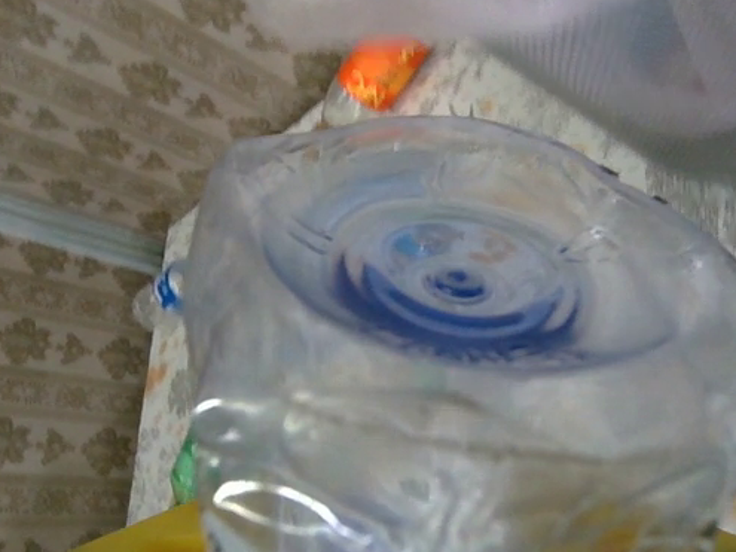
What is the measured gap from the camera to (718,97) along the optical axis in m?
0.23

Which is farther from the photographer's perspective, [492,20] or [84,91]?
[84,91]

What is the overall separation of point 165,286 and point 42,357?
0.26 m

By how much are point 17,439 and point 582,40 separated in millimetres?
863

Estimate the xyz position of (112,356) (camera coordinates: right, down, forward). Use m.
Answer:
(-0.396, 0.125, 0.914)

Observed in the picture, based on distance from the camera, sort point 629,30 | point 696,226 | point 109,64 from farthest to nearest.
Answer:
point 109,64 → point 696,226 → point 629,30

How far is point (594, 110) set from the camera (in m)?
0.27

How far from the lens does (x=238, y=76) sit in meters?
0.67

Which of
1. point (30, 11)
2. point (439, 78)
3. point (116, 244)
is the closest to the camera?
point (439, 78)

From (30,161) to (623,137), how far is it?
2.542ft

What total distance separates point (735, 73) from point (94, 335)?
910 millimetres

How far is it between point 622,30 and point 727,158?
5.58 inches

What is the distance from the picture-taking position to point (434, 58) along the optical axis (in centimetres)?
53.9

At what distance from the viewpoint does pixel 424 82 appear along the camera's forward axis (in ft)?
1.78

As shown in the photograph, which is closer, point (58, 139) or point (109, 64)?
point (109, 64)

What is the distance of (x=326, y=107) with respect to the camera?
576 mm

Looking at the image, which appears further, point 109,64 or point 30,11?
point 109,64

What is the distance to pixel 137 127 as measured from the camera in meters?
0.74

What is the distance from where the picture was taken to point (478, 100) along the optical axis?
1.572 ft

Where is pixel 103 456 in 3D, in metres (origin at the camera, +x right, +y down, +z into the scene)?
(-0.384, 0.262, 0.854)

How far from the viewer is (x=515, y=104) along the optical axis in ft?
1.46

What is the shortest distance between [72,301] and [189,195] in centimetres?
24.6

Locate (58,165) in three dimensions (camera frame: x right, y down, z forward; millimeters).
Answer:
(-422, -150, 806)
